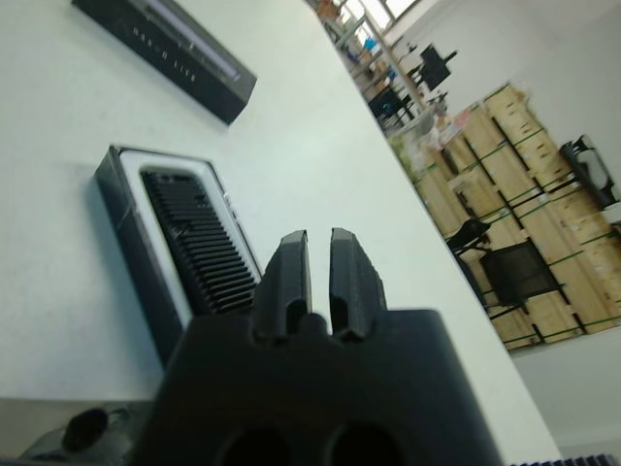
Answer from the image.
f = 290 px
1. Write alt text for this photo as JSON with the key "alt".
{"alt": "Tilted view from a gripper over a table with two boxes, with a chair and stacked cartons in the background"}
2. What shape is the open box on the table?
Rectangular
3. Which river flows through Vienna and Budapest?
The Danube
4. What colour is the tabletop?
White
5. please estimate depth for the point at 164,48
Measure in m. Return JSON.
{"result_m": 0.18}
